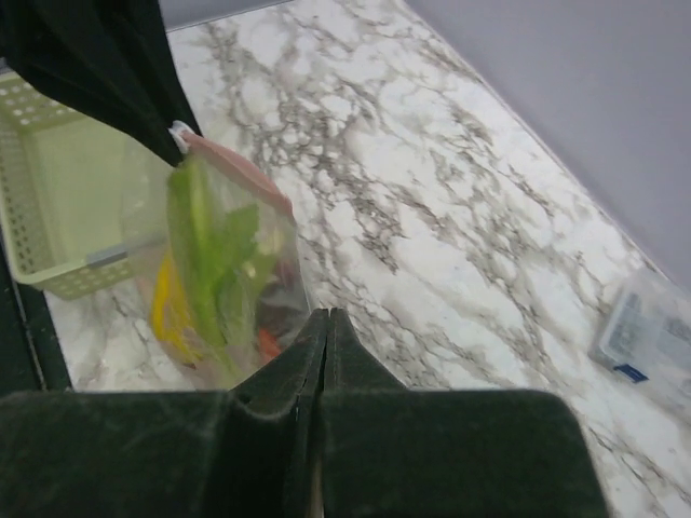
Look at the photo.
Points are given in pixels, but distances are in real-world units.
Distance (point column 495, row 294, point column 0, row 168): 0.60 m
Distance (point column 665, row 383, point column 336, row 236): 0.42 m
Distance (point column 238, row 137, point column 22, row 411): 0.62 m
